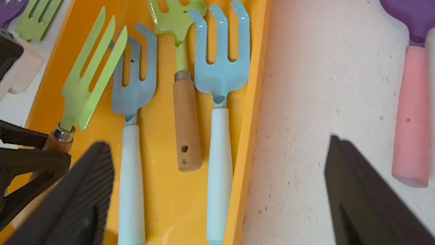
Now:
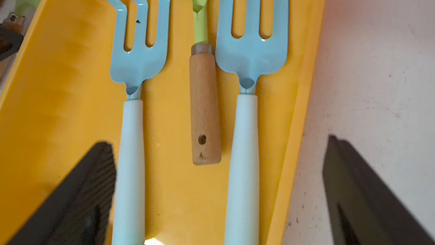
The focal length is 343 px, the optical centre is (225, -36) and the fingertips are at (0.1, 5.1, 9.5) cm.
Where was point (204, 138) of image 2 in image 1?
[186, 148]
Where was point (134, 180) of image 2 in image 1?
[135, 194]
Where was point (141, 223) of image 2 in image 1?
[141, 228]
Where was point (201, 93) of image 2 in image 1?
[183, 111]
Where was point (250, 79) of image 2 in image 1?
[221, 96]
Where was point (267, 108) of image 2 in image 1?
[235, 118]
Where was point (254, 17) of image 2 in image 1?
[223, 45]
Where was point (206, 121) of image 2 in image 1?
[187, 134]
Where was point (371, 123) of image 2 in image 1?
[318, 120]
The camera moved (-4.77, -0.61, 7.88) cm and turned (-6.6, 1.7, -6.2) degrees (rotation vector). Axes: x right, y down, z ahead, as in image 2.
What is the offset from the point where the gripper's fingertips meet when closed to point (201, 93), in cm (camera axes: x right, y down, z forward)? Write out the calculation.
Same point in image 1: (183, 111)
Lens distortion: small
Corrected for the turn = (183, 111) rotated by (6.6, -1.7, 6.2) degrees = (162, 61)
Disparity in x = 162 − 201 = -39 px
Pixels from centre = 162 − 225 = -63 px
Depth = (focal length × move right − pixels from centre × move ahead) / disparity = (343 × (-4.77) − (-63) × 7.88) / (-39) = (-1636.11 − (-496.44)) / (-39) = -1139.67 / (-39) = 29.2 cm
Right of the camera ≈ -2.0 cm
Down from the camera ≈ 10.2 cm
Offset = (right, down, depth) − fingertips = (-2.0, 10.2, 29.2) − (0.1, 5.1, 9.5) = (-2.1, 5.1, 19.7) cm
Would the fingertips close on that exact spot? no
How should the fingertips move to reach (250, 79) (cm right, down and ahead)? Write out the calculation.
Same point in image 1: (221, 96)
Lens distortion: small
Corrected for the turn = (221, 96) rotated by (6.6, -1.7, 6.2) degrees = (199, 51)
Disparity in x = 199 − 250 = -51 px
Pixels from centre = 199 − 225 = -26 px
Depth = (focal length × move right − pixels from centre × move ahead) / disparity = (343 × (-4.77) − (-26) × 7.88) / (-51) = (-1636.11 − (-204.88)) / (-51) = -1431.23 / (-51) = 28.1 cm
Right of the camera ≈ 2.0 cm
Down from the camera ≈ 8.8 cm
Offset = (right, down, depth) − fingertips = (2.0, 8.8, 28.1) − (0.1, 5.1, 9.5) = (1.9, 3.7, 18.6) cm
Would the fingertips close on that exact spot? no
